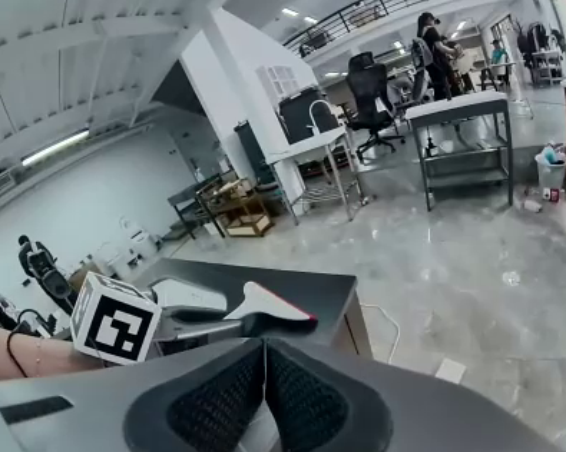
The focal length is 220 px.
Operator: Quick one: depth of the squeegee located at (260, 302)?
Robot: Close to 12.2 in.
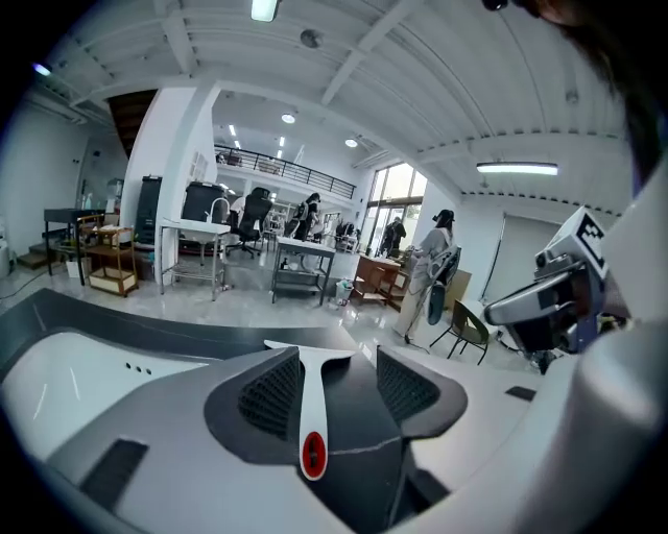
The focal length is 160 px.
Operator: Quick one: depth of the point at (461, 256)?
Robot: Close to 125.9 in.
